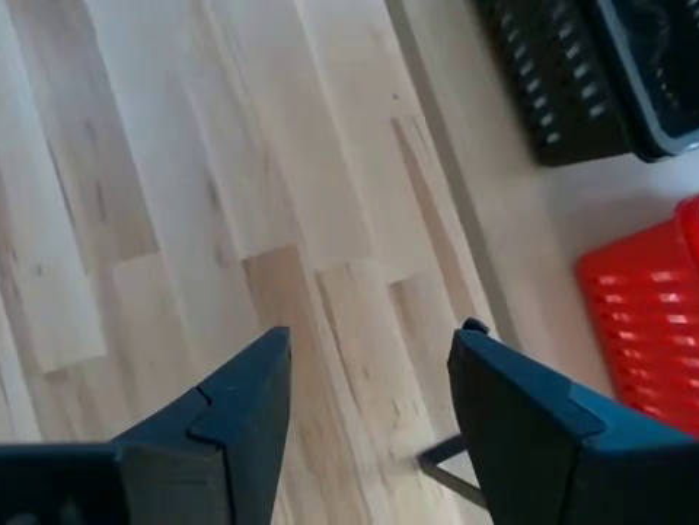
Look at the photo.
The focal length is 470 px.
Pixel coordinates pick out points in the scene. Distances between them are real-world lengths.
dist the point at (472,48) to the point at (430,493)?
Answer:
The real-world distance between the point at (472,48) and the point at (430,493) is approximately 0.276 metres.
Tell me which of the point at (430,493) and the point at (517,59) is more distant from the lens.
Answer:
Comparing how far the point at (430,493) and the point at (517,59) are from the camera, the farther is the point at (430,493).
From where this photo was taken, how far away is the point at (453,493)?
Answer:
Along the camera's viewing axis, the point at (453,493) is 0.328 metres out.
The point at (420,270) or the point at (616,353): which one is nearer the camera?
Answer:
Of the point at (420,270) and the point at (616,353), the camera is closer to the point at (616,353).
